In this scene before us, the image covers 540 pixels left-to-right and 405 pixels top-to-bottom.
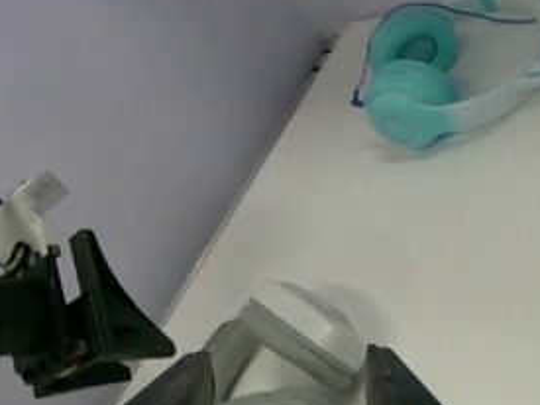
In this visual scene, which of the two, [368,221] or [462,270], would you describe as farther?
[368,221]

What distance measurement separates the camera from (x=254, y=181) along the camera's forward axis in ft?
3.05

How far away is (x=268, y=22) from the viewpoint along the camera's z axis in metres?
1.02

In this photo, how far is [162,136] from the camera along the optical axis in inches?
37.20

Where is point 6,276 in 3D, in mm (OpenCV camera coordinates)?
(-186, 53, 560)

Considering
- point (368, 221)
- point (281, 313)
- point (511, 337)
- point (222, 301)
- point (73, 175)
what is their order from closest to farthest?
point (511, 337)
point (281, 313)
point (368, 221)
point (222, 301)
point (73, 175)

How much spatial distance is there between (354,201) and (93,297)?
11.65 inches

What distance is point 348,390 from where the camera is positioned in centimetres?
60.7

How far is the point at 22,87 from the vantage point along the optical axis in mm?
853

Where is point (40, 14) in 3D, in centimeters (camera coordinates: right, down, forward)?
(-24.4, -19.9, 86.1)

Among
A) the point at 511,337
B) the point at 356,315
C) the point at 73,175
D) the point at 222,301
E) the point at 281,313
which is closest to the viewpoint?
the point at 511,337

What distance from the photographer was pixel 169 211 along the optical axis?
953 mm

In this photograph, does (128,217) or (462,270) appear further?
(128,217)

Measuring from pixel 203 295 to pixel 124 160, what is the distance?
19.1cm

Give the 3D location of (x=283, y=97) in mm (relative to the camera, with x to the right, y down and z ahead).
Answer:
(19, -137, 1039)

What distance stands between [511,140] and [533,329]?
196mm

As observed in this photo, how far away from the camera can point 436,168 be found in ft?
2.33

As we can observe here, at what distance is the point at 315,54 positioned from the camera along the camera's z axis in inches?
41.93

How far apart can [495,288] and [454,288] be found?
0.125 feet

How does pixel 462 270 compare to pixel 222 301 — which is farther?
pixel 222 301

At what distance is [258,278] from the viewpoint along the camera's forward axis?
2.627 feet

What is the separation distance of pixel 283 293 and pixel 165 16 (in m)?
0.46

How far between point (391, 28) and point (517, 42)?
0.12 metres
